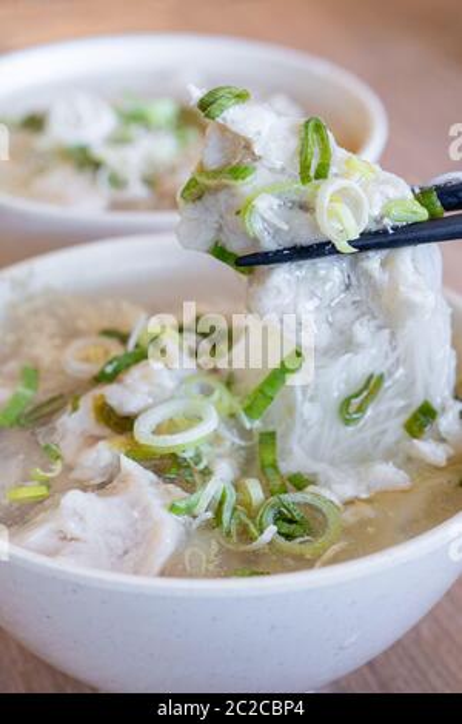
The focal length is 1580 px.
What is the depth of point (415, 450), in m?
0.442
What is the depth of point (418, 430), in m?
0.446
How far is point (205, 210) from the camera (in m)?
0.413
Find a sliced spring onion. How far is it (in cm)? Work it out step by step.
Pixel: (299, 522)
Edge pixels: (259, 513), (339, 532)
Size in the image = sqrt((339 - 259)^2 + (532 - 513)^2) = 82 px
Actual size ≈ 2.2 cm
Depth = focal length * actual size / size in the image = 1580 * 2.2 / 82 = 42.4 cm
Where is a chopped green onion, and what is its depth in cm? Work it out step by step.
Pixel: (174, 413)
Edge pixels: (134, 433), (217, 415)
Size in the image = sqrt((217 - 134)^2 + (433 - 415)^2) = 85 px
Actual size ≈ 2.3 cm
Depth = focal length * actual size / size in the image = 1580 * 2.3 / 85 = 42.8 cm
